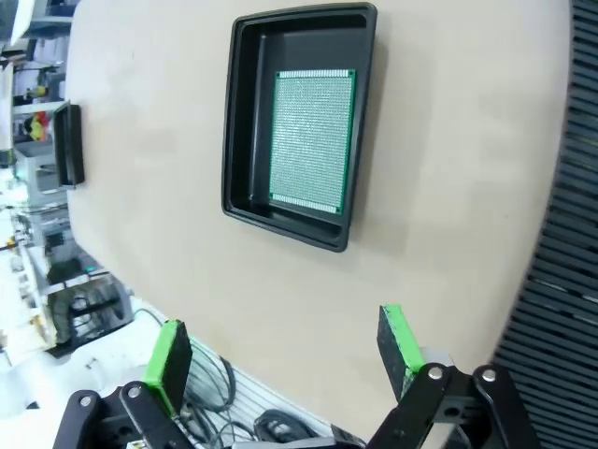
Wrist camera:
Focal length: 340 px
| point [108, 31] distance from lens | 45.4 cm. |
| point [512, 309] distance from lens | 19.8 cm. |
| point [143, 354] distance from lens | 74.8 cm. |
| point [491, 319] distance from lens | 22.8 cm. |
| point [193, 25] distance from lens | 33.5 cm. |
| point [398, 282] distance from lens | 26.8 cm. |
